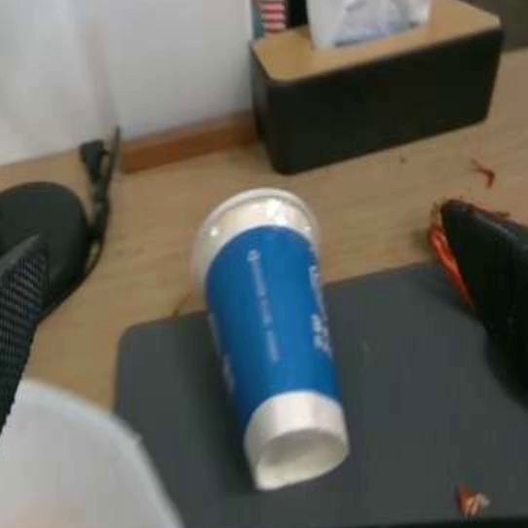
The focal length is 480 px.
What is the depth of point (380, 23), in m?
0.451
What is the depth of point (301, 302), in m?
0.277
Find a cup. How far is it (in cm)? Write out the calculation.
Position in the image: (272, 333)
Edge pixels: (215, 347), (328, 329)
Size in pixels = √((328 - 215)² + (347 - 329)²) = 114 px
Real size ≈ 6.8 cm
Depth = focal length × real size / size in pixels = 480 × 6.8 / 114 = 28.6 cm
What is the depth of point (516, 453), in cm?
27.0
